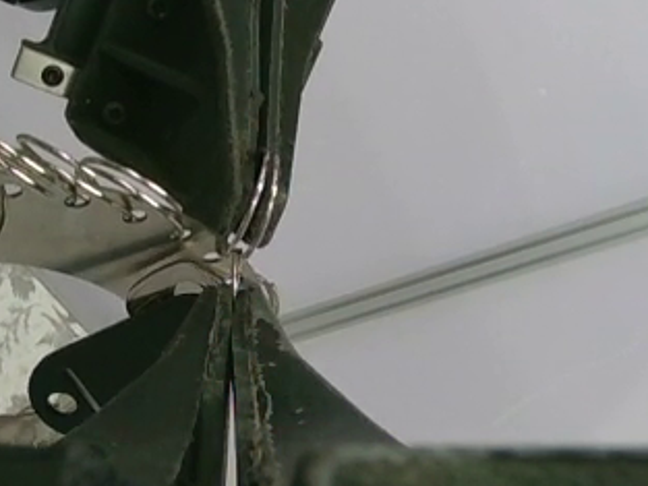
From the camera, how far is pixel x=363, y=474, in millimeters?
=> 34
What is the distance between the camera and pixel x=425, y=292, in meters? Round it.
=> 1.03
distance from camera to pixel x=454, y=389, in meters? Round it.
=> 0.94
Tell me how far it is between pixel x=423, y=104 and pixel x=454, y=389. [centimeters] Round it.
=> 32
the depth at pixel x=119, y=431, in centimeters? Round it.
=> 8
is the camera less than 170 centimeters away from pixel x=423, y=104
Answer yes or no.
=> yes
